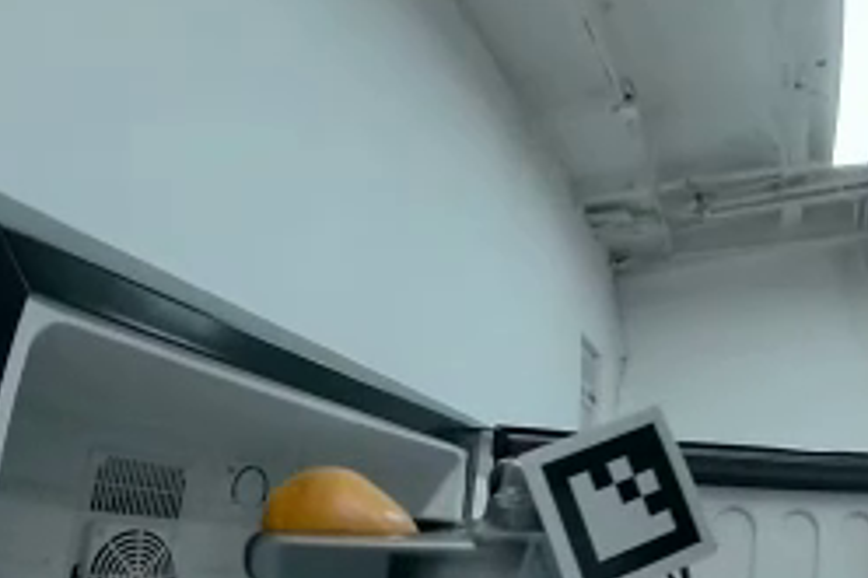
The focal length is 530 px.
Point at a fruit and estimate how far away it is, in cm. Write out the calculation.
Position in the image: (334, 499)
Opposite edges: (267, 500), (397, 500)
Apparent span = 397 - 267 = 130 px
True span ≈ 6.5 cm
Depth = focal length * true span / apparent span = 530 * 6.5 / 130 = 26.5 cm
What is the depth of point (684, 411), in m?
2.901
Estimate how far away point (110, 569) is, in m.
0.402
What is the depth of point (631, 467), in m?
0.195
